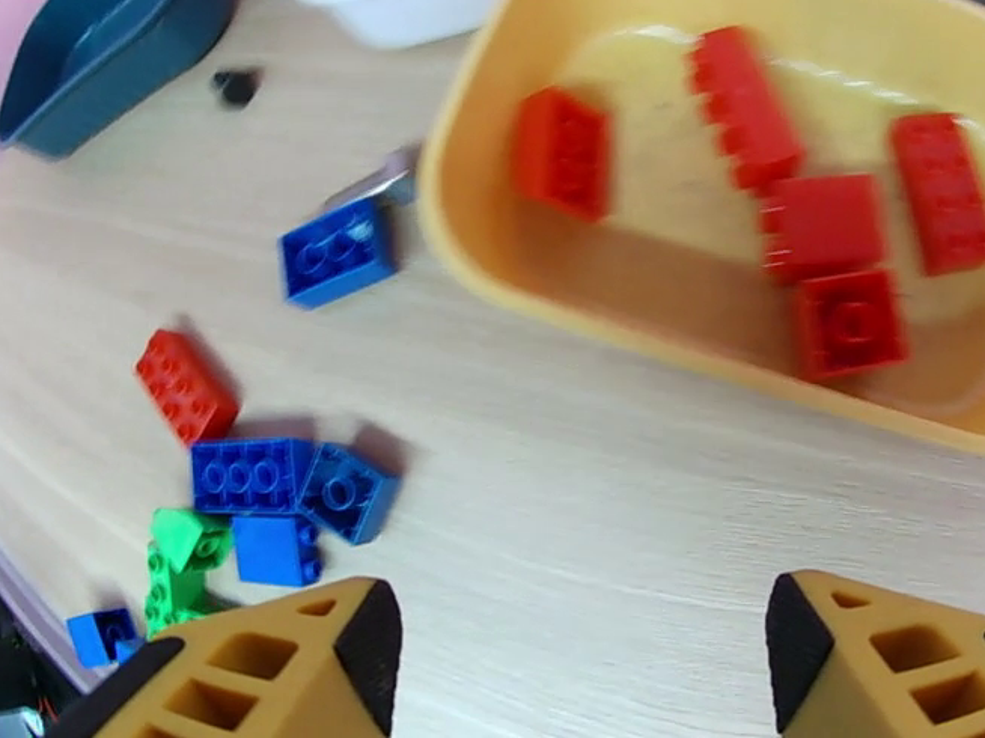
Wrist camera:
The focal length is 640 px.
To blur out the blue brick located at (x=338, y=253) for privacy, which half of the image can stay sharp, right or left?
=> right
Looking at this photo directly, which side of the picture is the blue brick located at (x=338, y=253) on, right or left?
=> left
